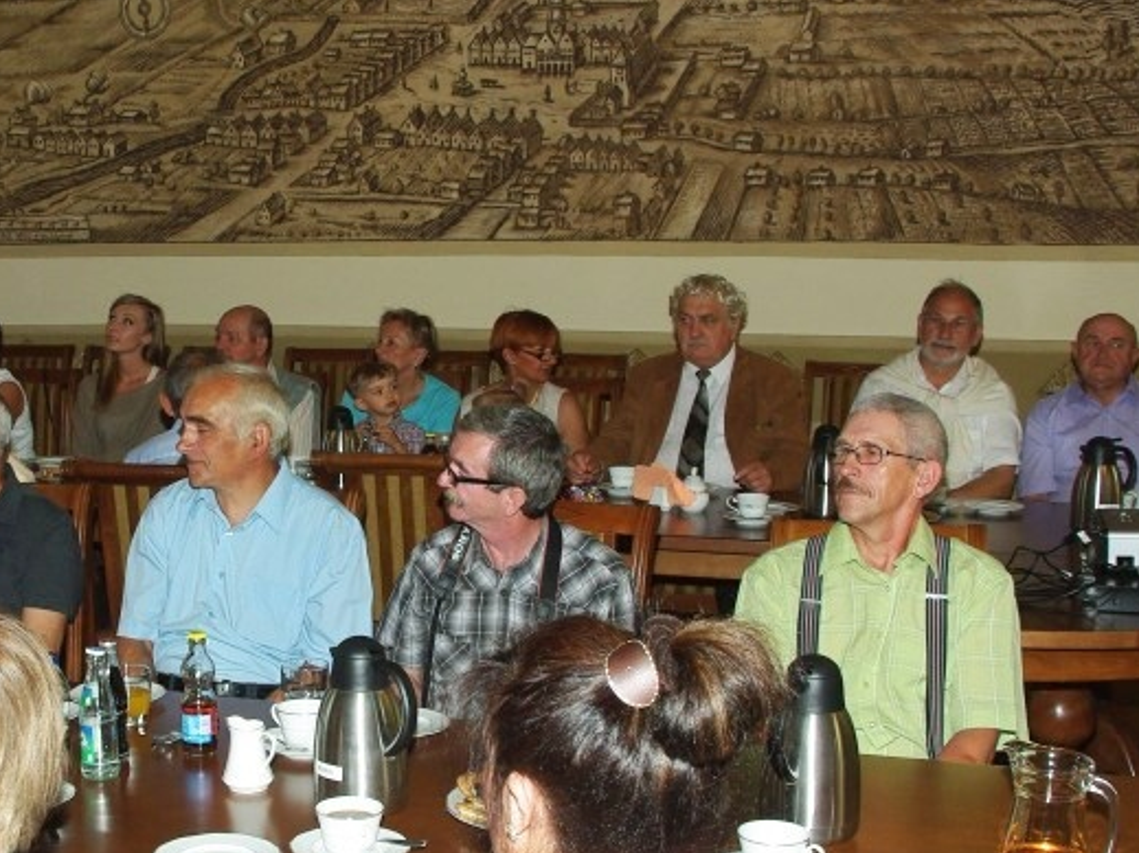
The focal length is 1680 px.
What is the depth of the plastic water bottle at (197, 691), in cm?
249.0
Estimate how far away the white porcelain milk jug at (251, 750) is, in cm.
230.9
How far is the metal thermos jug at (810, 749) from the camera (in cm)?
205.1
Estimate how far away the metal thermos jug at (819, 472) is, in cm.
413.3
